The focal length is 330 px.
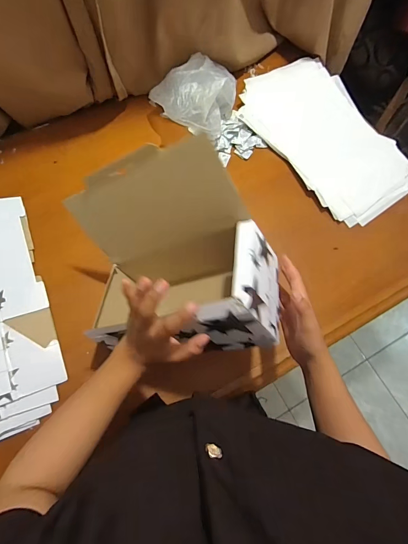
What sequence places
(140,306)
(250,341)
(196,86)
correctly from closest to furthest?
(140,306) → (250,341) → (196,86)

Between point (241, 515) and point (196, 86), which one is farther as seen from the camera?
point (196, 86)

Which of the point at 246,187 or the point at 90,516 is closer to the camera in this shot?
the point at 90,516

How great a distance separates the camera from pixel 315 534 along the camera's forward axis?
222 millimetres

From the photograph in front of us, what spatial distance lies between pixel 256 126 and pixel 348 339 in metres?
1.001

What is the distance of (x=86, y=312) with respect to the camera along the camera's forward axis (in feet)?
2.098

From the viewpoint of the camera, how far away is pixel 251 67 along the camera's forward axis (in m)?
0.898

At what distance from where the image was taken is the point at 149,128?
2.662 feet

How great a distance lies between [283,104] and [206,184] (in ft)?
1.756

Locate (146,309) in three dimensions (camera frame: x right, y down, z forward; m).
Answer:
(-0.063, 0.039, 0.349)

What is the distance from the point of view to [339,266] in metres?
0.722

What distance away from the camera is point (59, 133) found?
79.0 centimetres

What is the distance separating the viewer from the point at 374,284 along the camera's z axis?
70.0 centimetres

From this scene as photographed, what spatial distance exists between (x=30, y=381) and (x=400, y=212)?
0.848 m

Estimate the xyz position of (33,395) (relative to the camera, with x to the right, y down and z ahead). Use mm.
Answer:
(-302, 216, 572)

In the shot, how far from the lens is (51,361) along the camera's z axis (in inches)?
23.48

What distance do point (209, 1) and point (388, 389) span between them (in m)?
1.443

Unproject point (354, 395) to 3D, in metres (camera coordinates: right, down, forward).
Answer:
(0.597, 0.488, 1.356)

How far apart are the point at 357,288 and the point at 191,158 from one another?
18.74 inches

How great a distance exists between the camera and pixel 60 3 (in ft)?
1.776

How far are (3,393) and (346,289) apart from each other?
0.688 meters

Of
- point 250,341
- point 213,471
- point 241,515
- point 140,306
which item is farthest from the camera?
point 250,341

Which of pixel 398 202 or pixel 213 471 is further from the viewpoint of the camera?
pixel 398 202
